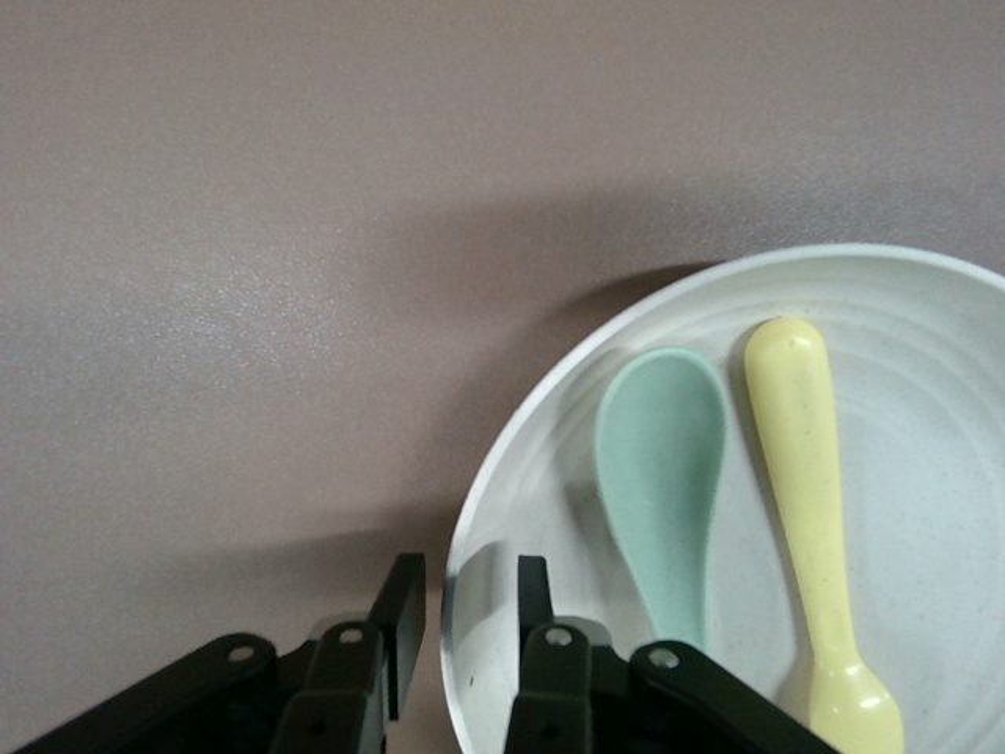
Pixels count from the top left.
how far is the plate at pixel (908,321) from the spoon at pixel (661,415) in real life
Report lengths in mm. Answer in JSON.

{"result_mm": 70}

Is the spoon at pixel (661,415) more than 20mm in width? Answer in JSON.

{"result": true}

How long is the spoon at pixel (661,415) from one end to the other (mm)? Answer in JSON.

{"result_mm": 72}

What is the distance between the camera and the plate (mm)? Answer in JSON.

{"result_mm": 159}

